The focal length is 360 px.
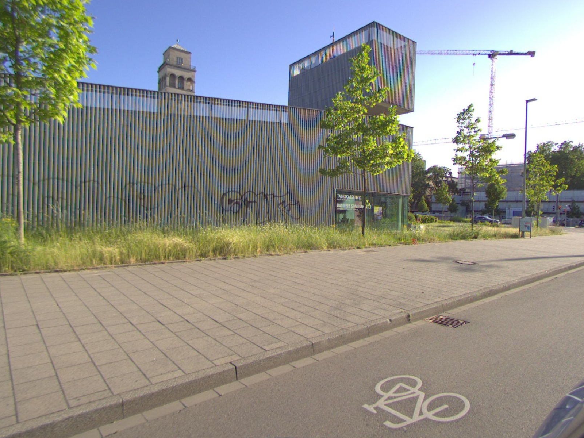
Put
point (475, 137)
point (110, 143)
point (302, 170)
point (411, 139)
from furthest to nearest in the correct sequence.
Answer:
point (411, 139) > point (475, 137) > point (302, 170) > point (110, 143)

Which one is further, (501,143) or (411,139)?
(411,139)

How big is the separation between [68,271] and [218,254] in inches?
138

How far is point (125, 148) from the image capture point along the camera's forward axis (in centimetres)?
1506

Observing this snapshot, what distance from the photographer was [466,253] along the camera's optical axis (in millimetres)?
12493

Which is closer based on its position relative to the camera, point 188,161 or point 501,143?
point 188,161

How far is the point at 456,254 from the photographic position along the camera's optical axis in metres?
12.0

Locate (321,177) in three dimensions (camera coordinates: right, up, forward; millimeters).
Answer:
(1729, 2352, 21501)

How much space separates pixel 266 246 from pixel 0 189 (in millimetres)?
9872

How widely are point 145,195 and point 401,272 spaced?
37.9ft

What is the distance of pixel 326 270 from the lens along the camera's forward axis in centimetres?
825

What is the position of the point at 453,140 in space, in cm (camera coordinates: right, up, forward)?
(1036, 488, 2346)

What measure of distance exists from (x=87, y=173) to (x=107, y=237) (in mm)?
6460

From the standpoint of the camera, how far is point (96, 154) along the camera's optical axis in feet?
47.2

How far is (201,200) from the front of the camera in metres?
17.1

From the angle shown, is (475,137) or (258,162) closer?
(258,162)

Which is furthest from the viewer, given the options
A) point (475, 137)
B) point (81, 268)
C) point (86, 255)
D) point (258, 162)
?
point (475, 137)

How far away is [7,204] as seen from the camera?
12.7 m

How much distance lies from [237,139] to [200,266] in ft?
36.9

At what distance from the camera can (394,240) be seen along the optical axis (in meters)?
15.4

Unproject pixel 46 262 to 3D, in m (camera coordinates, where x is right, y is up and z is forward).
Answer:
(-4.91, -0.84, 7.16)

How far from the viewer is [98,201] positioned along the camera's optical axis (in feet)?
47.4

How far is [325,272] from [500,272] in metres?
4.57
